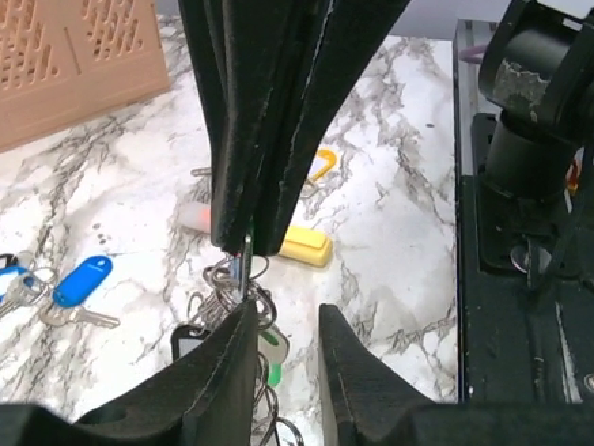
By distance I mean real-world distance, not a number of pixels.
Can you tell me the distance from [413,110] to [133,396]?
0.486m

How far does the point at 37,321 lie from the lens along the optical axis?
34.8 cm

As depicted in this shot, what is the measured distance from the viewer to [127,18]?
0.486 meters

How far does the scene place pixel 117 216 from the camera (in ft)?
1.380

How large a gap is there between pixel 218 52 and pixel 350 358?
0.083m

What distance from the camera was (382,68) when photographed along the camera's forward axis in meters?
0.588

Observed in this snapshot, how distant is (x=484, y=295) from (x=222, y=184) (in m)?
0.277

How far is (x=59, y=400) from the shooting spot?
308 mm

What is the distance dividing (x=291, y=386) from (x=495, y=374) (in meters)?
0.126

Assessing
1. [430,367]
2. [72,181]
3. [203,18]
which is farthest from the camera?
[72,181]

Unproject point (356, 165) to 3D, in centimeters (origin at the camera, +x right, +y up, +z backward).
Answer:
(5.2, 5.0, -46.7)

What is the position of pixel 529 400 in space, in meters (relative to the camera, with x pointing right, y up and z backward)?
(0.139, -0.106, -0.308)

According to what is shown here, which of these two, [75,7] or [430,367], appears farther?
[75,7]

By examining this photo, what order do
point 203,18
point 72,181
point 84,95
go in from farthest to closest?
point 84,95
point 72,181
point 203,18

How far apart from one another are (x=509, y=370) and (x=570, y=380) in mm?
36

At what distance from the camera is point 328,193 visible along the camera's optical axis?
0.440 metres

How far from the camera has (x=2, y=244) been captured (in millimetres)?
399

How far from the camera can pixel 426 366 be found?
0.324 meters

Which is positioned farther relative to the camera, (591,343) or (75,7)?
(75,7)

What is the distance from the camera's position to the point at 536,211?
406mm

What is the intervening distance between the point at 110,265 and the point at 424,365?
22.7cm

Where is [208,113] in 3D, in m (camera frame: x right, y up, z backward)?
(-0.025, 0.031, -0.154)

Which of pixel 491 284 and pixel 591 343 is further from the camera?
pixel 491 284
